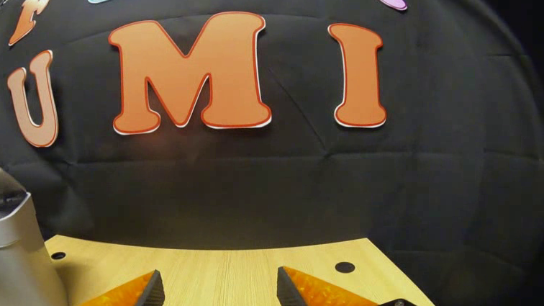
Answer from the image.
[request] Can you tell me whether the point at 179,130 or the point at 260,299 is closer to the camera?
A: the point at 260,299
B: the point at 179,130
[reply] A
[request] Work out how far the desk near 239,266 is from the camera's viewpoint.
A: 50.7 centimetres
B: 74.0 centimetres
[reply] A
[request] Is the separation between the point at 310,60 and the camera under 30 centimetres?
A: No
B: Yes
[reply] A
[request] Estimate the distance between the camera and the point at 250,137.
A: 34.7 centimetres
B: 16.2 centimetres
C: 50.9 centimetres
D: 23.7 centimetres
[reply] C
[request] Please tell me the depth of the point at 309,70 as seen from the camera.
A: 50.5 centimetres
B: 23.1 centimetres
C: 34.2 centimetres
D: 15.7 centimetres
[reply] A
[request] The point at 129,214: less than 30 centimetres from camera?
A: No
B: Yes
[reply] A
